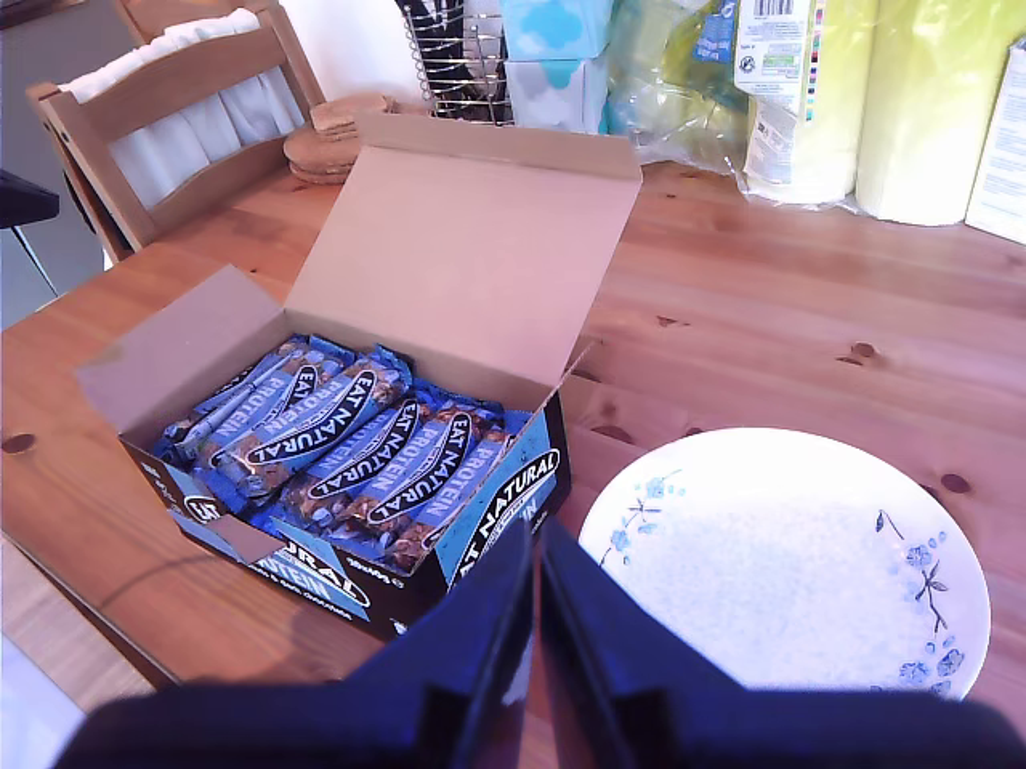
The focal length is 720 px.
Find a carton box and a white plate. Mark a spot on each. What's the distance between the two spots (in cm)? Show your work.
Carton box: at (460, 255), depth ≈ 47.9 cm
White plate: at (781, 548), depth ≈ 40.8 cm
Offset in the image plane ≈ 25.7 cm
Depth offset = 47.9 - 40.8 = 7.1 cm
Total distance = √(offset in the image plane² + depth offset²) = √(25.7² + 7.1²) = 26.7 cm
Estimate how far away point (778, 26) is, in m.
0.586
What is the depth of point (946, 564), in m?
0.367
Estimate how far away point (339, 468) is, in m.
0.436
